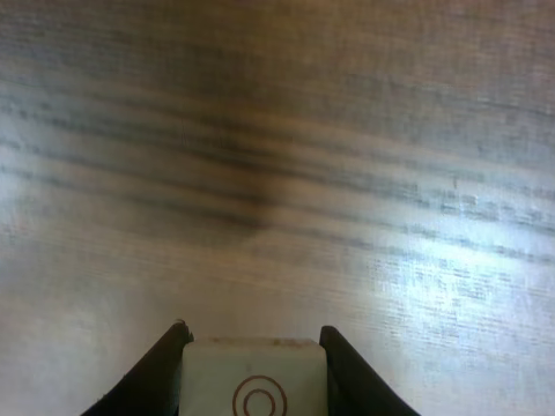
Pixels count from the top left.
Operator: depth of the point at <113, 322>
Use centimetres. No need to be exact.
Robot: 15cm
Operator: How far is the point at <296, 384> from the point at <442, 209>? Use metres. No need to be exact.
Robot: 0.07m
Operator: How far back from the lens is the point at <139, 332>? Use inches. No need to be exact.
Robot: 6in
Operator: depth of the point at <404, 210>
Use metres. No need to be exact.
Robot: 0.11m
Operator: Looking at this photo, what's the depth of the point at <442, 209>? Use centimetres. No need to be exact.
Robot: 11cm
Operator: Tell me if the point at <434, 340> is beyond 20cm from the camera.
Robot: No
